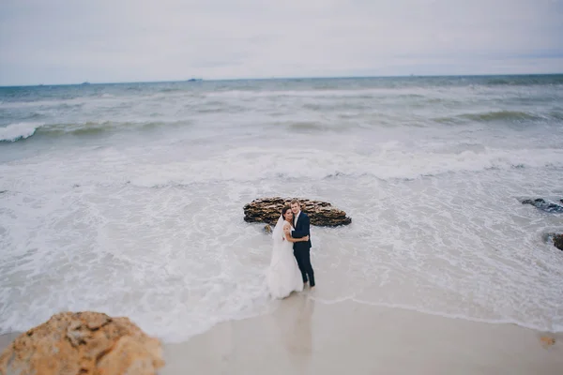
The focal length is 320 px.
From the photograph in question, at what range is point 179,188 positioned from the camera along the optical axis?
10742 mm

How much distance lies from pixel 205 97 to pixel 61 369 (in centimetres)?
4377

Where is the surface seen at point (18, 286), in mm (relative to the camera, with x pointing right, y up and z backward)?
(-4848, -1823, -5820)

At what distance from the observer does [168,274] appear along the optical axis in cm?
614

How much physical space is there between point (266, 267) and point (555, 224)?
7.30 metres

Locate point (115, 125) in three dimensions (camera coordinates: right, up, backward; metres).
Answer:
(-11.80, 4.45, -22.52)

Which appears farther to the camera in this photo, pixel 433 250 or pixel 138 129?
pixel 138 129

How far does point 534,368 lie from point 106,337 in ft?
17.3

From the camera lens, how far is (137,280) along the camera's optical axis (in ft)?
19.5

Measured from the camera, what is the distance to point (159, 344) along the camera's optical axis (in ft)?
14.1

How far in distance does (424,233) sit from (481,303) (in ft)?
8.19

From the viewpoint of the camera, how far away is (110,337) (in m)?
3.79

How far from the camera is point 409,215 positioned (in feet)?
27.9

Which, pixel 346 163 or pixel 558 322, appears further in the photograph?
pixel 346 163

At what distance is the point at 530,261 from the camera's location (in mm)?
6352

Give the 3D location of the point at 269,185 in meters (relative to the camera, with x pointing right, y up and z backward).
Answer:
(-0.40, 0.08, -10.90)

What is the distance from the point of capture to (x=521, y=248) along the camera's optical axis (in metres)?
6.81

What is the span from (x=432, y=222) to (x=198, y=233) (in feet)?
19.4

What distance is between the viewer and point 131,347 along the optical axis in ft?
12.5

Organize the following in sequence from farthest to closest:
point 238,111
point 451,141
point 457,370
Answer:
1. point 238,111
2. point 451,141
3. point 457,370

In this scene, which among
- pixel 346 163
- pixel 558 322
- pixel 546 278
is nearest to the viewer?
pixel 558 322

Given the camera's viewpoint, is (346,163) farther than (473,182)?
Yes

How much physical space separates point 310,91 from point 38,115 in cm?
3755
